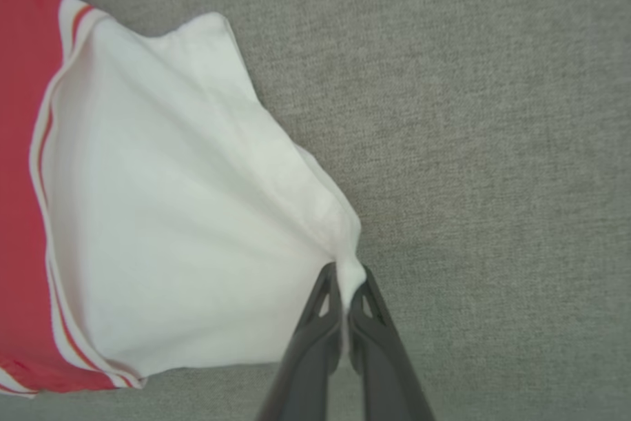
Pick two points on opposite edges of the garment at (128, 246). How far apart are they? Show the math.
True span ≈ 15.3 cm
Edges: (128, 31), (128, 386)
Span in the image = 386 - 31 = 355 px
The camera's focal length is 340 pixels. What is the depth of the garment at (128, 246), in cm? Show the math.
Distance from the camera = focal length · true span / span in the image = 340 · 15.3 / 355 = 14.7 cm
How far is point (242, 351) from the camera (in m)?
0.15
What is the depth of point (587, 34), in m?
0.11
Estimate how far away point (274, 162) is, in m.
0.12
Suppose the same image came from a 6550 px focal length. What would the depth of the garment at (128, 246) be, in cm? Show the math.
Distance from the camera = focal length · true span / span in the image = 6550 · 15.3 / 355 = 282.3 cm
